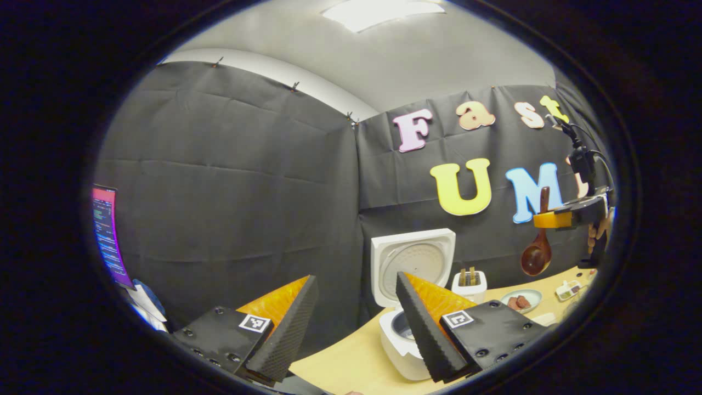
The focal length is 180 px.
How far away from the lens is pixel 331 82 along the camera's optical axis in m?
2.205

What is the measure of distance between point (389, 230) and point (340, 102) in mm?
2228

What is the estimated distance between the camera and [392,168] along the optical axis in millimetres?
1128

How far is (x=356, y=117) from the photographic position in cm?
151.5

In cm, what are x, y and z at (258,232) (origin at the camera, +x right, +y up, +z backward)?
(-40.3, -16.4, -66.2)

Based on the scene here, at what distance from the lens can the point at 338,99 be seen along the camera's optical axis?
222.8 centimetres

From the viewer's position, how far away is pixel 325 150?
109.6cm

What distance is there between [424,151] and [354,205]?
0.629 meters

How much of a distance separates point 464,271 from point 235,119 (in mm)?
1256

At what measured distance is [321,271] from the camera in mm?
884

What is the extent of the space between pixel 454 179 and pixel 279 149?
951 millimetres

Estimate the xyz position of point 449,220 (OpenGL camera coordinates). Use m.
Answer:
(0.524, -0.129, -0.833)

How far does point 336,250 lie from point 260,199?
558mm

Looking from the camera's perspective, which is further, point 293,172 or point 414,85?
point 414,85

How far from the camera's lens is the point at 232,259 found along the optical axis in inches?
21.39

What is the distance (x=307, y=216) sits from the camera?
2.950 ft

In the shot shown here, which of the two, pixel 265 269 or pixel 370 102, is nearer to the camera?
pixel 265 269

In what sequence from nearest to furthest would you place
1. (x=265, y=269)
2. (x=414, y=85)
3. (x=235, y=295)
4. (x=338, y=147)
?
(x=235, y=295) → (x=265, y=269) → (x=338, y=147) → (x=414, y=85)

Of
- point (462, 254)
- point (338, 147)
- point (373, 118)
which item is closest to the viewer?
point (462, 254)

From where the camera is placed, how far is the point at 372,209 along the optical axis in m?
1.176

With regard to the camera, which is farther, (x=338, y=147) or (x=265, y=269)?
(x=338, y=147)

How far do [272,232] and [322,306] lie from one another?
1.865 feet

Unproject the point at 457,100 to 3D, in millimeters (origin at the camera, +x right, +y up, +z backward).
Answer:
(720, 767, -857)
